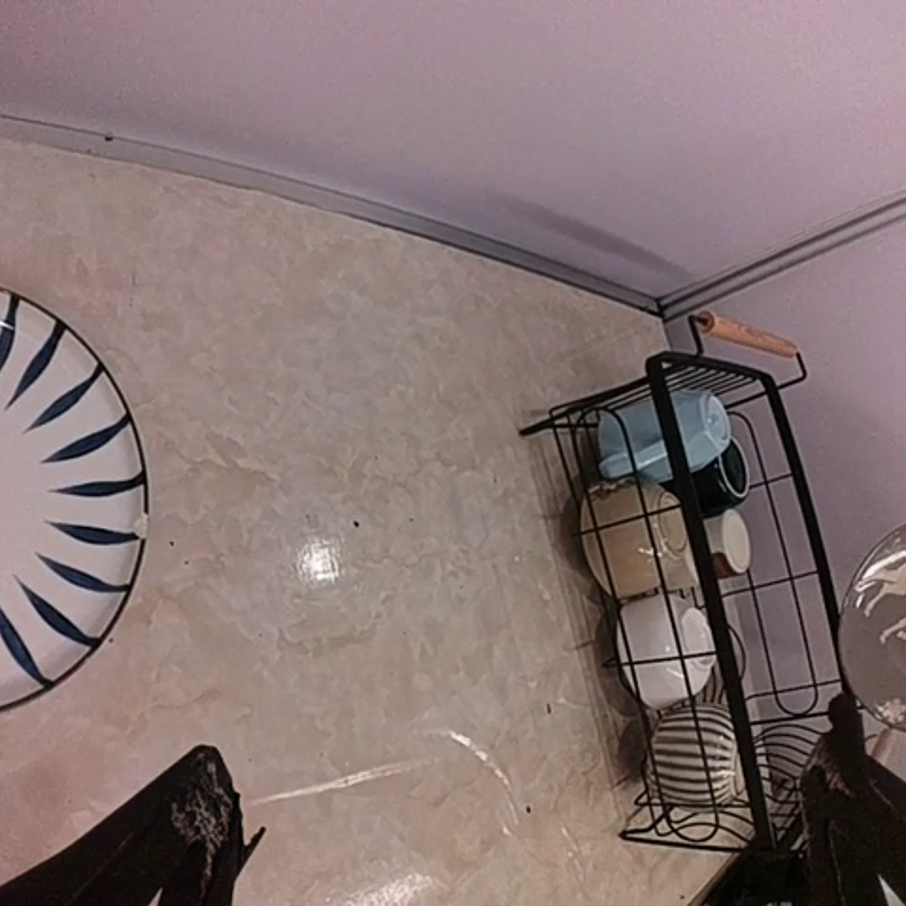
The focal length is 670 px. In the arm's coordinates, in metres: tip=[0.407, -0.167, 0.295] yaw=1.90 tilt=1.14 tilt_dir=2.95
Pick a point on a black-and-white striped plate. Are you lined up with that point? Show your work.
Black-and-white striped plate: at (25, 495)
Going straight down, the gripper lands at: (96, 737)
Gap right in the picture ≈ -0.061 m
Gap up in the picture ≈ 0.102 m
Picture right, in the arm's axes = (cos(yaw), sin(yaw)) = (cos(1.90), sin(1.90)) = (-0.323, 0.946)
Picture up, in the arm's axes = (-sin(yaw), cos(yaw)) = (-0.946, -0.323)
Move = gap right × picture right + gap up × picture up = -0.061 × (-0.323, 0.946) + 0.102 × (-0.946, -0.323) = (-0.077, -0.091) m
Target = tip + move = (0.407, -0.167) + (-0.077, -0.091) = (0.330, -0.258) m
Length of the move = √((-0.077)² + (-0.091)²) = 0.119 m
Lined up (within 0.02 m)? 0.119 ≥ 0.02, so no
